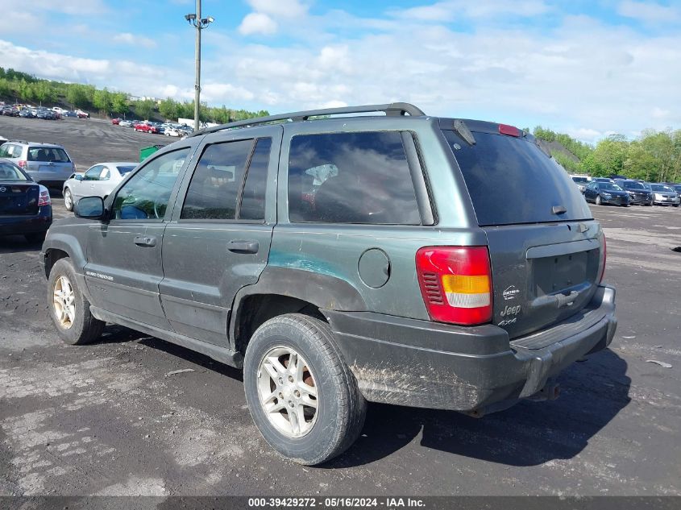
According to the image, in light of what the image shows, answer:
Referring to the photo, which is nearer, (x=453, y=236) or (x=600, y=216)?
(x=453, y=236)

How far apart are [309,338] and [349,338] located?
244 millimetres

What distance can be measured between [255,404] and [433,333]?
1335mm

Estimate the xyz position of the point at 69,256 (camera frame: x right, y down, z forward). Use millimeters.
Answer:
(-2464, 15, 5160)

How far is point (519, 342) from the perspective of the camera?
9.75 feet

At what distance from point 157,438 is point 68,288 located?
2372mm

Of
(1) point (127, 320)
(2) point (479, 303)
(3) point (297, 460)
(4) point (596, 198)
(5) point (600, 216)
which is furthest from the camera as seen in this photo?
(4) point (596, 198)

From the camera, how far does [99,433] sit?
3574 millimetres

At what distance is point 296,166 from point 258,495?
189 cm

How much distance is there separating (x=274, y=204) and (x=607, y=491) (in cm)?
248

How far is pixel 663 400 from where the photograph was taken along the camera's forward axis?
4.38m

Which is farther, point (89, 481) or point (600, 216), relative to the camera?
point (600, 216)

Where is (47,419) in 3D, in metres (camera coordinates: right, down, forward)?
(-1.93, 1.08, 3.74)

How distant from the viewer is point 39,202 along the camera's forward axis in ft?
33.8

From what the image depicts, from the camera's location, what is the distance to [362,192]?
10.3 feet

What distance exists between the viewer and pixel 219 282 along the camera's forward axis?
3.68m

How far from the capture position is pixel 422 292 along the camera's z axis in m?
2.77

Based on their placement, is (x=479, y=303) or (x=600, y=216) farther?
(x=600, y=216)

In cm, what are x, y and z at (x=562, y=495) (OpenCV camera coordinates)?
(118, 128, 301)

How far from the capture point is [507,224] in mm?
3029

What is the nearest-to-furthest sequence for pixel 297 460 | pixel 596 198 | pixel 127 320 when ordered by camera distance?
pixel 297 460 < pixel 127 320 < pixel 596 198

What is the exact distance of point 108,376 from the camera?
4.51 m

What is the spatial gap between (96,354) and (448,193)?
367 centimetres
